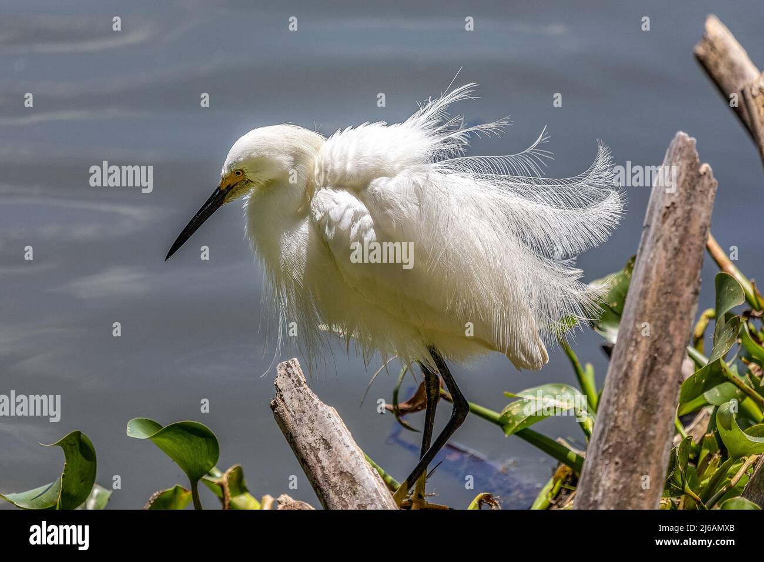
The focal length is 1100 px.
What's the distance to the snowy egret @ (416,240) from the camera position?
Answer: About 107.6 centimeters.
